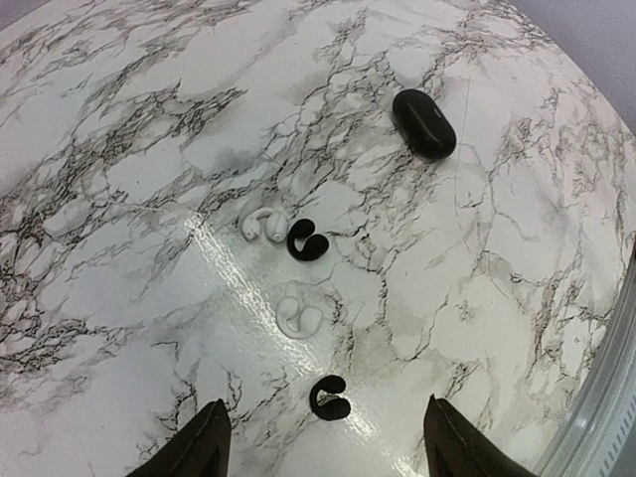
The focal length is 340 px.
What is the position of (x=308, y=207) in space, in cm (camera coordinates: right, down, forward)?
(-1.0, -2.5, 22.1)

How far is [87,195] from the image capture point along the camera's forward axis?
0.191 m

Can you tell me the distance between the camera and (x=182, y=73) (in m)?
0.238

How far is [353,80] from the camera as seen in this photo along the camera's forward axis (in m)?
0.269

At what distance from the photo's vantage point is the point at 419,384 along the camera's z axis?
198 millimetres

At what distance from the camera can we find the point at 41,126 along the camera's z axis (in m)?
0.197

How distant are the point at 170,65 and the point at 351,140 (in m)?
0.169

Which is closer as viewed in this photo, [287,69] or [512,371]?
[512,371]

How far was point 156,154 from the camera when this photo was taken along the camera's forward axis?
0.692 feet

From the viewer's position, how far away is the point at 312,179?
22.9cm

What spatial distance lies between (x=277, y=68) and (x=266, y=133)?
7.3 cm

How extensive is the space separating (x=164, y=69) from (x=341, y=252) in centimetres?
21.4

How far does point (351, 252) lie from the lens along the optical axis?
0.217m

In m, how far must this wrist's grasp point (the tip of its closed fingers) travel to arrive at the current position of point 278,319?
0.105

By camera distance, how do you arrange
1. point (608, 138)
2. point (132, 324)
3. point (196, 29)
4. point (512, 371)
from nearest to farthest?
point (132, 324)
point (512, 371)
point (196, 29)
point (608, 138)

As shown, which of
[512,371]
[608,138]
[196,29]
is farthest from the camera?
[608,138]

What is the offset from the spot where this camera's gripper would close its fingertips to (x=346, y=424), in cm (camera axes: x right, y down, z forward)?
(1.2, 5.5, 8.9)

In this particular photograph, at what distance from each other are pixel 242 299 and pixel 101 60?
0.840 ft

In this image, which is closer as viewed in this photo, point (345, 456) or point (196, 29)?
point (345, 456)

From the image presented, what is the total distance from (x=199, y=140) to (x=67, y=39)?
0.728 feet

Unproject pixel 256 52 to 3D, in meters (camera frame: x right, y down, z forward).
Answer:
(-0.060, -0.171, 0.260)

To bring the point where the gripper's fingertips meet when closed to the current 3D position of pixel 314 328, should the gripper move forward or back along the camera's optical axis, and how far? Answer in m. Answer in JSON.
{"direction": "forward", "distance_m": 0.104}

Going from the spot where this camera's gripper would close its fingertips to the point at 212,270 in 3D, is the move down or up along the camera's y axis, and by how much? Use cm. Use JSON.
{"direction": "up", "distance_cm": 3.8}

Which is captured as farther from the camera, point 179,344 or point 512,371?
point 512,371

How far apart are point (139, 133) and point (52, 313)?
141mm

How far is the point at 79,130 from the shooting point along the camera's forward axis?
20.4 cm

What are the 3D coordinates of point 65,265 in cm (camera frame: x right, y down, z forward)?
(-16.9, 1.3, 17.4)
